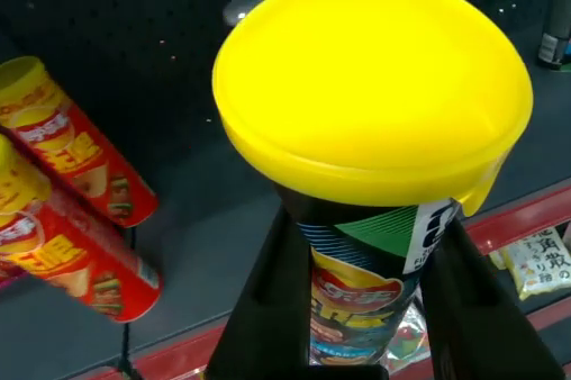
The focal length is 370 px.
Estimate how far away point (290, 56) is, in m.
0.07
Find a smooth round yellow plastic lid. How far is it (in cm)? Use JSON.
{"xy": [373, 89], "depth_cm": 6.7}
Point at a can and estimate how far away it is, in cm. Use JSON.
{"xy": [36, 229], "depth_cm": 28.1}
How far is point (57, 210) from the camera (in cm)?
29.2
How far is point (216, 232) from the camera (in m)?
0.45
